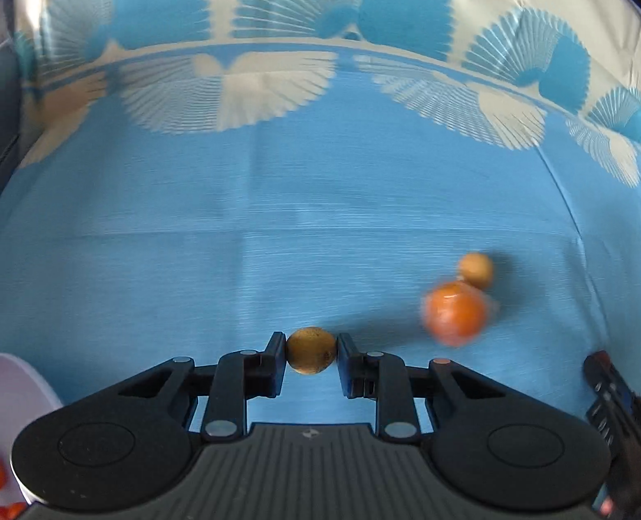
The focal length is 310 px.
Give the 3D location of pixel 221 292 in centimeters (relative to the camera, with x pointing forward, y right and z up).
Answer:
(18.5, -6.2, -2.1)

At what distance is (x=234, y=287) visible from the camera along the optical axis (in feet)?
0.61

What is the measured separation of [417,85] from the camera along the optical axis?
0.992 ft

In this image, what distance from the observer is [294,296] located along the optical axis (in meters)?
0.19

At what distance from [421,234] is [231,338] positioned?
147 millimetres

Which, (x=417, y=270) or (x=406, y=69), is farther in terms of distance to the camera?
(x=406, y=69)

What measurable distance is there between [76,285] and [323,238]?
0.19 m

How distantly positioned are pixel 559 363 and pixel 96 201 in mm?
400

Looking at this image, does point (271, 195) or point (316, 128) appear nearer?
point (271, 195)

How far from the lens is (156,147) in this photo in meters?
0.24

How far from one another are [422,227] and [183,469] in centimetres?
20.9

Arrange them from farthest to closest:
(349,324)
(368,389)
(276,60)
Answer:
(276,60) → (349,324) → (368,389)

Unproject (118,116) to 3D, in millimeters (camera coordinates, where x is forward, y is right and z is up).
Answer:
(262, -227, 164)

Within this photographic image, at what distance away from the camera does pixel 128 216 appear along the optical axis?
0.21m

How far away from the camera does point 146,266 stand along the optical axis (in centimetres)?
18.9

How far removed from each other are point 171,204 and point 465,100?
335 millimetres

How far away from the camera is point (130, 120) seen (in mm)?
259

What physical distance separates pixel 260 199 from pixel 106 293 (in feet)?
0.44

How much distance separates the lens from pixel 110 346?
0.530 feet

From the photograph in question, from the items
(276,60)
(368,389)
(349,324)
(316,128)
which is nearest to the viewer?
(368,389)

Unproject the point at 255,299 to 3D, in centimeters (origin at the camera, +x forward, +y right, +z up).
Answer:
(18.5, -4.0, -2.4)

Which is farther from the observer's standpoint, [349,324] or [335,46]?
[335,46]

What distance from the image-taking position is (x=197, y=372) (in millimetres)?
90
